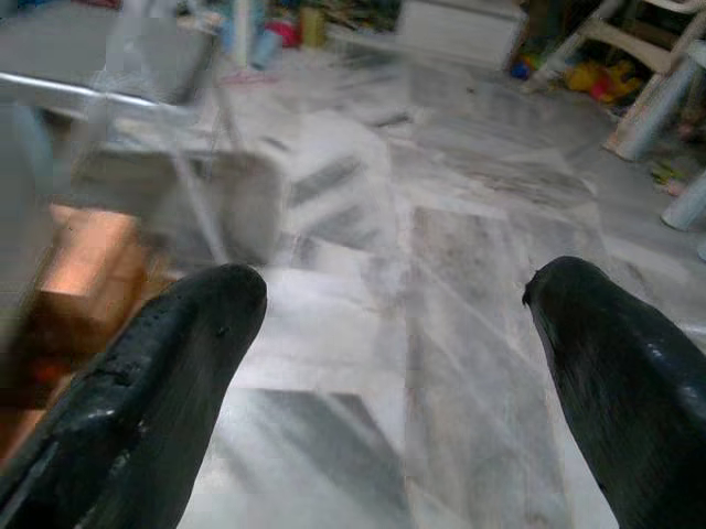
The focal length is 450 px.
Estimate the distance that separates pixel (351,217) and pixel (363,293). (Unit: centimetres) Use a full sentence. The estimated distance from pixel (363,293) to pixel (351,217) is 28.1 cm.
How much distance separates the camera from pixel (363,293) in centimetres? Use a full sentence. From the lens, pixel (363,293) is about 108.8 cm away.
Which is nearer to us in this shot, pixel (351,217) or pixel (335,317)? Use a full sentence. Of pixel (351,217) and pixel (335,317), the shallower in depth is pixel (335,317).
Pixel (335,317) and pixel (203,73): distance in centimetres? Use a full sentence. A straight line from pixel (335,317) to pixel (203,73) would be 57.9 cm long.
